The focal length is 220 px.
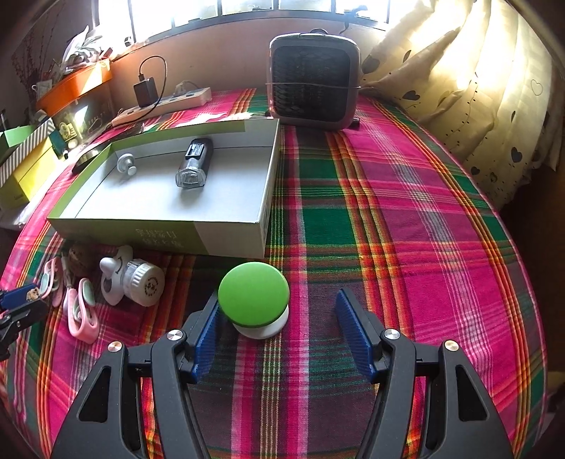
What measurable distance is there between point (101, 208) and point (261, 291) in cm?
21.4

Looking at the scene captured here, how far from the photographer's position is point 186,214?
168 millimetres

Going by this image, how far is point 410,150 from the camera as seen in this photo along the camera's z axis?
0.797 feet

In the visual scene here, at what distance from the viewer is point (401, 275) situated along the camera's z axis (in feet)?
0.433

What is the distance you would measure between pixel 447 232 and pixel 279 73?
0.831 ft

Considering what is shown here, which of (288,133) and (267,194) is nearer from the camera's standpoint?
(267,194)

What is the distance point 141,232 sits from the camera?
0.413 feet

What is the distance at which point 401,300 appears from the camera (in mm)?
121

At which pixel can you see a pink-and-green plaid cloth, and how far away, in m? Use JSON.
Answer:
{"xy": [406, 219], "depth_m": 0.163}

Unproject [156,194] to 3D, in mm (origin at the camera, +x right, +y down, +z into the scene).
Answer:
(-122, -42, 187)

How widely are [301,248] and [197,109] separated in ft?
1.225

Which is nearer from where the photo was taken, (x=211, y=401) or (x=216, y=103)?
(x=211, y=401)

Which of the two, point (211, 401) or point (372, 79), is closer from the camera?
point (211, 401)

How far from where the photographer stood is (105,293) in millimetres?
110

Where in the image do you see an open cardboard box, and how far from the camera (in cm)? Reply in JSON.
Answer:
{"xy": [229, 236], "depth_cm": 12.2}

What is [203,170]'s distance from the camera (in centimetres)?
18.4

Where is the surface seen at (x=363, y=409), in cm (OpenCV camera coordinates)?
(4.4, 9.1, 8.3)

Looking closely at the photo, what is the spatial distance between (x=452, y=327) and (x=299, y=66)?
0.969 ft

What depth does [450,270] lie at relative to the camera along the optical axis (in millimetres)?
131
